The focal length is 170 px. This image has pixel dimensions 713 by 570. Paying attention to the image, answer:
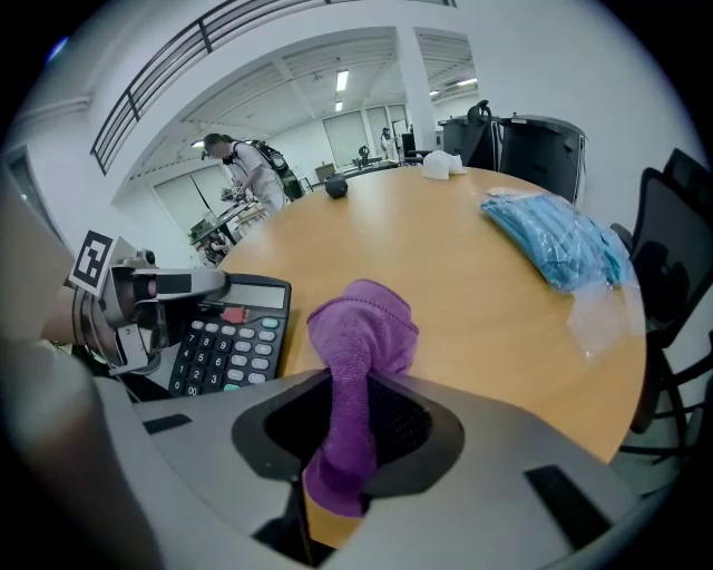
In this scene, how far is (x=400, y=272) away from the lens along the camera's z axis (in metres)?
0.195

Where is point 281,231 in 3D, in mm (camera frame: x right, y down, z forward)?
(-194, -155, 421)

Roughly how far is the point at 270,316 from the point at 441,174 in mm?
554

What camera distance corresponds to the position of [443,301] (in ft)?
0.502

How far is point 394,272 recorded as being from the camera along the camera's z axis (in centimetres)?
19.8

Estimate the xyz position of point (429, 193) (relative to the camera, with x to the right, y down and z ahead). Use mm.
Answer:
(185, -230, 353)

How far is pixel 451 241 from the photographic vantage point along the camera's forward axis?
212 mm

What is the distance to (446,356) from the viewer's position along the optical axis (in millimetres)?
118

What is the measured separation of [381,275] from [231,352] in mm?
179

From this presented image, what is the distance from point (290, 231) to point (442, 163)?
1.536 ft

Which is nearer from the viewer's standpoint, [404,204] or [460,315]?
[460,315]

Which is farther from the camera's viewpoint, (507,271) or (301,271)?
(301,271)

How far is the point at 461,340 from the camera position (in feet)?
0.402

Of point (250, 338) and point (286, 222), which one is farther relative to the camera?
point (286, 222)

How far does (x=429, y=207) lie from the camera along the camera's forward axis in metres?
0.299

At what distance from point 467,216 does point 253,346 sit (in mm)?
362

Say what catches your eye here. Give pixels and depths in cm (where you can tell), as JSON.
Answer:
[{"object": "purple cloth", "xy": [360, 333]}, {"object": "calculator", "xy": [228, 333], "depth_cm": 13.9}]

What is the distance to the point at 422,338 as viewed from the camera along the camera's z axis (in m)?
0.134
